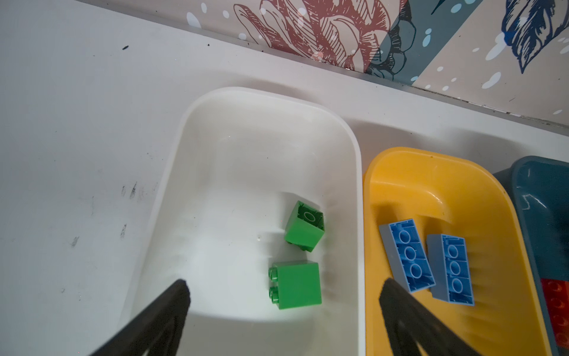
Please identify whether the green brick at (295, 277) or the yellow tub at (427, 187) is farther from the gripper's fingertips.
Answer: the yellow tub
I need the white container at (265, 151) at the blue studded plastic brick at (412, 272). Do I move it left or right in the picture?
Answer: right
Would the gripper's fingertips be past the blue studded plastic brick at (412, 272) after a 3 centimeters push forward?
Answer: no
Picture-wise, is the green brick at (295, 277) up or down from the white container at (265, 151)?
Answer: down
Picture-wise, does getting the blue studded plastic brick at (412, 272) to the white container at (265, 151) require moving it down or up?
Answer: up
